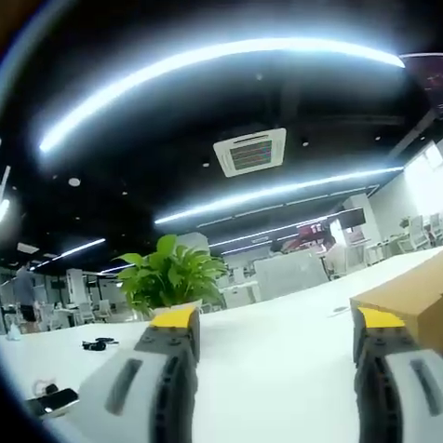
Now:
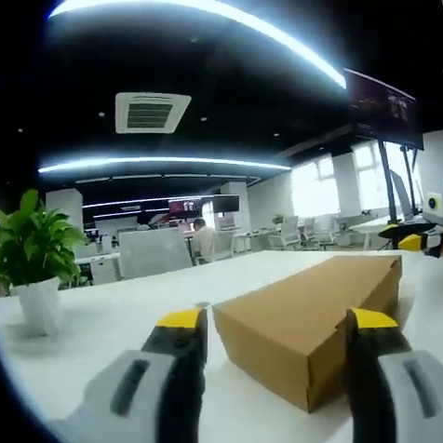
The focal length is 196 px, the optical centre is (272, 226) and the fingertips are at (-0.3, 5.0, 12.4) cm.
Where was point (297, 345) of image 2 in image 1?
[409, 310]
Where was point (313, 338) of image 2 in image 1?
[422, 304]
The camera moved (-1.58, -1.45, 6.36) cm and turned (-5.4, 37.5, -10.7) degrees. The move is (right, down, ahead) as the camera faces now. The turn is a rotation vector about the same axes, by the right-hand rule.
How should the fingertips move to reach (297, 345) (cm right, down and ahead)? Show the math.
Same point in image 1: (409, 310)
Lens distortion: too large to triangulate
Depth ≈ 13.1 cm
Right of the camera ≈ 1.9 cm
Down from the camera ≈ 9.3 cm
From the fingertips = (right, down, depth) - fingertips = (1.9, 9.3, 13.1) - (-0.3, 5.0, 12.4) = (2.2, 4.3, 0.7) cm
Is that point where the fingertips would close? no
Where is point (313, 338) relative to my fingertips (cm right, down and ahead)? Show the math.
Same point in image 1: (422, 304)
Lens distortion: too large to triangulate
Depth ≈ 13.7 cm
Right of the camera ≈ 3.3 cm
Down from the camera ≈ 9.0 cm
From the fingertips = (right, down, depth) - fingertips = (3.3, 9.0, 13.7) - (-0.3, 5.0, 12.4) = (3.6, 4.0, 1.3) cm
Is that point where the fingertips would close? no
